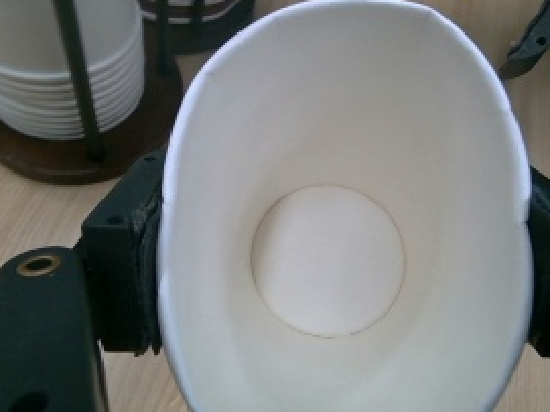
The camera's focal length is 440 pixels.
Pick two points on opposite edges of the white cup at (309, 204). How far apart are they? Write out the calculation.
Physical span ≈ 6.2 cm
Edges: (165, 204), (526, 204)
Span in pixels = 526 - 165 = 361 px
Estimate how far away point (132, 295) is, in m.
0.070
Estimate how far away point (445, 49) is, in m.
0.082
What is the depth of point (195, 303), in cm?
8.0
